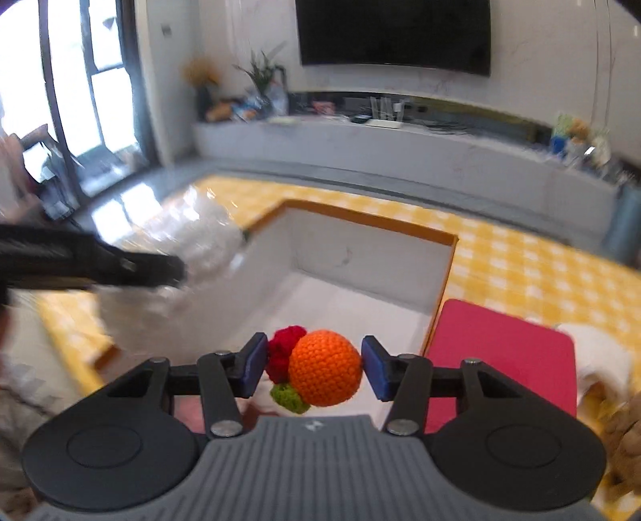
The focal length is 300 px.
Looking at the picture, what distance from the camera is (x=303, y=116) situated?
1848 mm

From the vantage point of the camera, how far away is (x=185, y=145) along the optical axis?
7.632ft

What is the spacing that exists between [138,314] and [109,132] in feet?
9.743

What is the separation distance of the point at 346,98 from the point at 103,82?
214.5cm

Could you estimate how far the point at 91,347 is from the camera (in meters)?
0.316

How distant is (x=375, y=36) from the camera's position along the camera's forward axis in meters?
1.284

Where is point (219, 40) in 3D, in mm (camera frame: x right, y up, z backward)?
(-788, 1840, -1786)

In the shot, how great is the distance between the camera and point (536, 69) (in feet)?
3.293

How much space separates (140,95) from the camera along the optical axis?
1.886 meters

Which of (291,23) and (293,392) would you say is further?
(291,23)

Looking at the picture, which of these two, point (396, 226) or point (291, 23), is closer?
point (396, 226)

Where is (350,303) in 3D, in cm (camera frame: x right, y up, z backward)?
(4.1, -4.1, -36.4)

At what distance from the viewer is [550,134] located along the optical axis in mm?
1182

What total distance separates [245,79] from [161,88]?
73.9cm

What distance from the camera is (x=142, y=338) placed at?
0.144 m

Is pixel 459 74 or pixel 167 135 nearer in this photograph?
pixel 459 74

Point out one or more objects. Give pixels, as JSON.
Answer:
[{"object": "brown plush", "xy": [625, 433]}, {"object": "white cloth", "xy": [597, 360]}]

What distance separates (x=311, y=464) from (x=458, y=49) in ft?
5.775
